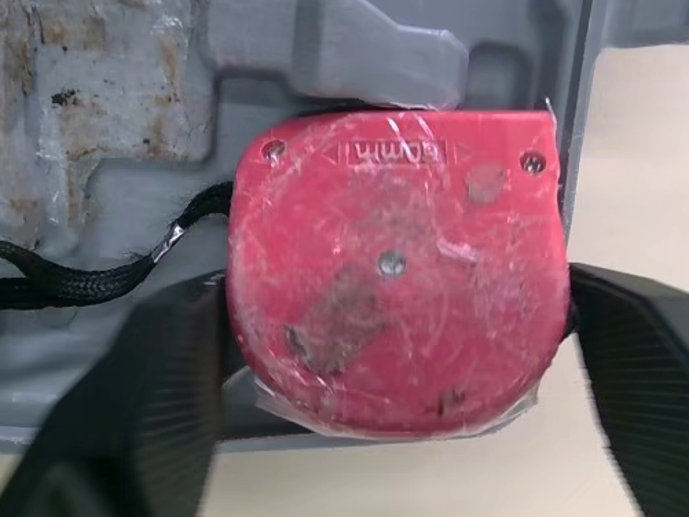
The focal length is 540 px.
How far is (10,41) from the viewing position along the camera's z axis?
83mm

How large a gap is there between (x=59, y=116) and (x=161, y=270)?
0.107ft

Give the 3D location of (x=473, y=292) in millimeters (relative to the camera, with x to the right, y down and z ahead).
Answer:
(21, 5, 88)

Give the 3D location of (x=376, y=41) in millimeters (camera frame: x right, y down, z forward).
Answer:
(6, -39, 94)

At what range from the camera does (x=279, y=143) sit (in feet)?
0.29

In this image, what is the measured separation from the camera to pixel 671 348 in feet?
0.23

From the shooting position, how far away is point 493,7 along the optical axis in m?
0.11

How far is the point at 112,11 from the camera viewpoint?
0.288ft

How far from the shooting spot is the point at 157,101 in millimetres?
94

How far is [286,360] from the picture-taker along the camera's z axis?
0.09 metres

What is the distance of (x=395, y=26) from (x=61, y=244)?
0.233 ft

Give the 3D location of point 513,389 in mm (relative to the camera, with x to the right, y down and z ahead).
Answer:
(27, 21, 87)

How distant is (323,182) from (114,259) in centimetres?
4.3

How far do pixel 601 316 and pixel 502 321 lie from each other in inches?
0.67

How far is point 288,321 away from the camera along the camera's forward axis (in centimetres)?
8.6

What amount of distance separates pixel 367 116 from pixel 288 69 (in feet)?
0.06

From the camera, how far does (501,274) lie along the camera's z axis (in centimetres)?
8.9
